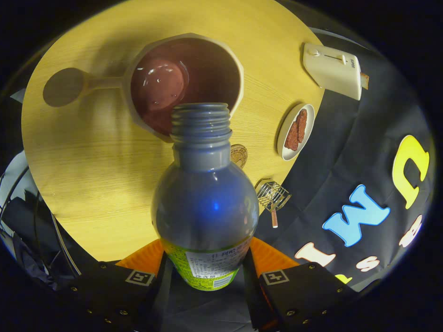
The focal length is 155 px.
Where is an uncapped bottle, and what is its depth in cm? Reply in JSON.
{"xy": [205, 202], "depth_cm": 7.0}
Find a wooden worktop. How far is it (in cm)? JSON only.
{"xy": [84, 179], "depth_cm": 18.7}
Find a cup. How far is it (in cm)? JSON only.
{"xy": [187, 79], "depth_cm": 16.0}
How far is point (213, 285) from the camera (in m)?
0.11
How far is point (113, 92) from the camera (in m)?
0.14
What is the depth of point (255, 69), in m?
0.22
